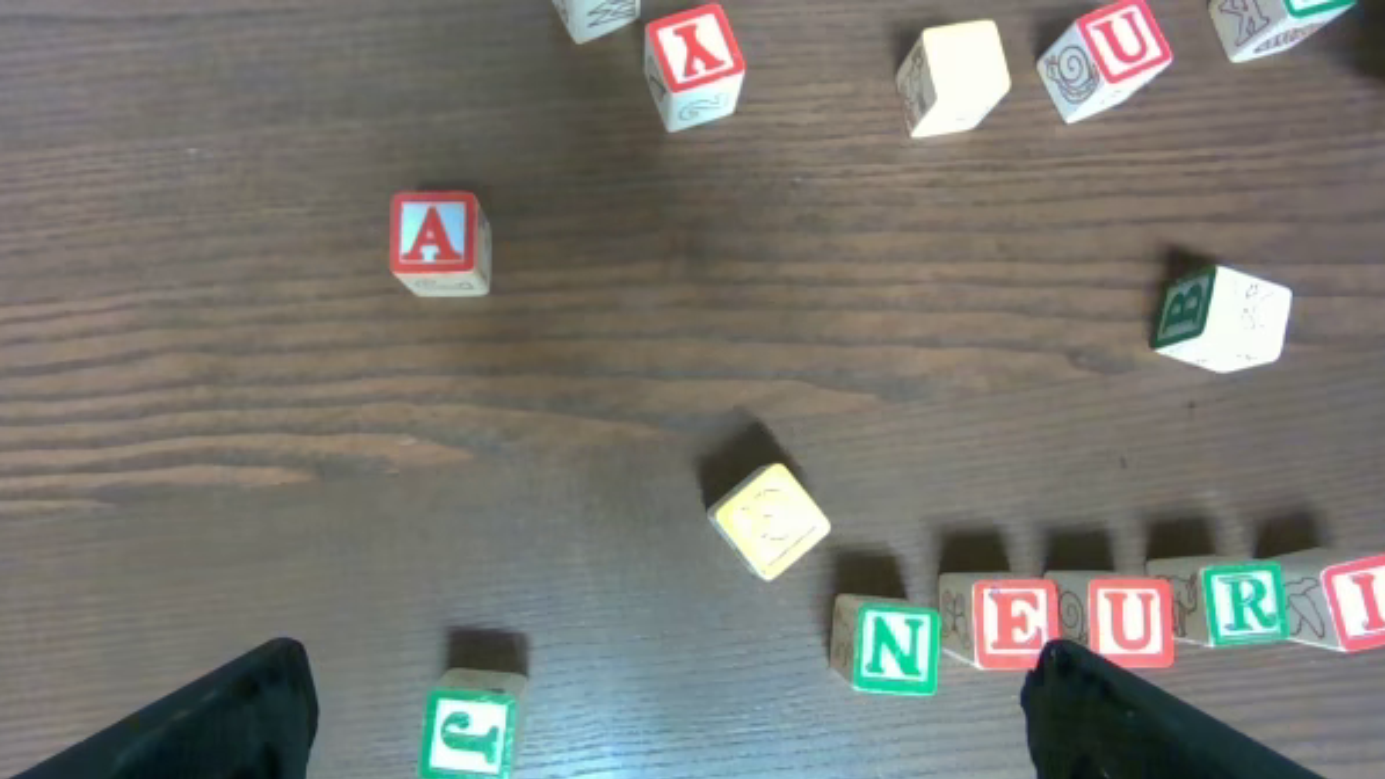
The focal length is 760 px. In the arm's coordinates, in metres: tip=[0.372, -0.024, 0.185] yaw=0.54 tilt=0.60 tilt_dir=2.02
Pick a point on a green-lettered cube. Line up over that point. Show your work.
Green-lettered cube: pixel (469, 736)
Where the gripper would land: (629, 580)
Gap right in the image ≈ -0.053 m
Gap up in the image ≈ -0.049 m
Image right, in the arm's axes = (cos(yaw), sin(yaw)) = (cos(0.54), sin(0.54)) = (0.858, 0.514)
Image up, in the arm's axes = (-sin(yaw), cos(yaw)) = (-0.514, 0.858)
Move = gap right * image right + gap up * image up = -0.053 * (0.858, 0.514) + (-0.049) * (-0.514, 0.858) = (-0.020, -0.069) m
Target = tip + move = (0.372, -0.024) + (-0.020, -0.069) = (0.352, -0.093) m
Length of the move = sqrt((-0.020)^2 + (-0.069)^2) = 0.072 m
Lined up before the move (within 0.02 m)? 0.072 >= 0.02, so no
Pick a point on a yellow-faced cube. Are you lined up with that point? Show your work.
Yellow-faced cube: pixel (769, 520)
Where the gripper would land: (629, 580)
Gap right in the image ≈ 0.047 m
Gap up in the image ≈ 0.023 m
Image right, in the arm's axes = (cos(yaw), sin(yaw)) = (cos(0.54), sin(0.54)) = (0.858, 0.514)
Image up, in the arm's axes = (-sin(yaw), cos(yaw)) = (-0.514, 0.858)
Move = gap right * image right + gap up * image up = 0.047 * (0.858, 0.514) + 0.023 * (-0.514, 0.858) = (0.029, 0.044) m
Target = tip + move = (0.372, -0.024) + (0.029, 0.044) = (0.401, 0.020) m
Length of the move = sqrt(0.029^2 + 0.044^2) = 0.053 m
Lined up (within 0.02 m)? 0.053 >= 0.02, so no
